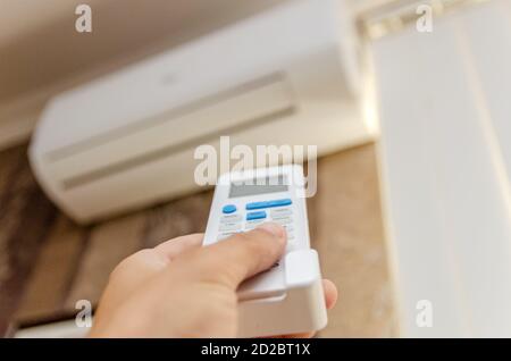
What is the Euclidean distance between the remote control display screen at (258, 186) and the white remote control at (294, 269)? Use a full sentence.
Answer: The Euclidean distance from the remote control display screen at (258, 186) to the white remote control at (294, 269) measures 0.085 m.
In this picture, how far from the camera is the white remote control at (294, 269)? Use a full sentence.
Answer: Measured from the camera, the white remote control at (294, 269) is 0.407 m away.
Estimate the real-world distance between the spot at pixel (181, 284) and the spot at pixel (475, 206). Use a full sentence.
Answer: The spot at pixel (181, 284) and the spot at pixel (475, 206) sit about 0.337 m from each other.
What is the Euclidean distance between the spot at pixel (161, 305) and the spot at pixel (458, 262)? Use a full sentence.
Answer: Measured in 3D, the distance from the spot at pixel (161, 305) to the spot at pixel (458, 262) is 0.330 m.
